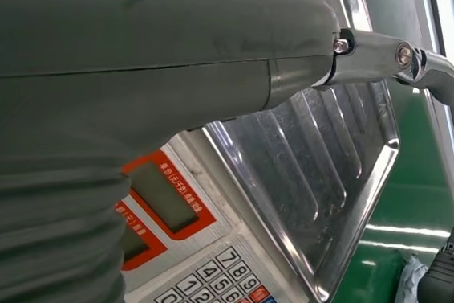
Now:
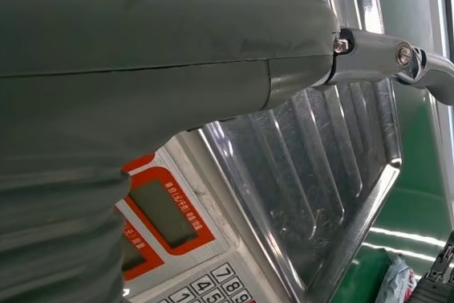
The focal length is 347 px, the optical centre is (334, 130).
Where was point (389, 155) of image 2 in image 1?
[386, 136]
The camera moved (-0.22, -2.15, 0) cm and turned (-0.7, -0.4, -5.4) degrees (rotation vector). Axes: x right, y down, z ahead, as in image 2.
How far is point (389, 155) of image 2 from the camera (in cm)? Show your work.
In image 1: (386, 136)
Lens distortion: small
Corrected for the turn = (386, 136) rotated by (0.7, 0.4, 5.4) degrees = (388, 137)
Parallax in y = 137 − 155 = -18 px
Pixels from centre = 137 − 130 = 7 px
Depth = (focal length × move down − pixels from centre × move ahead) / parallax = (347 × (-2.15) − 7 × 0) / (-18) = (-746.05 − 0) / (-18) = -746.05 / (-18) = 41.4 cm
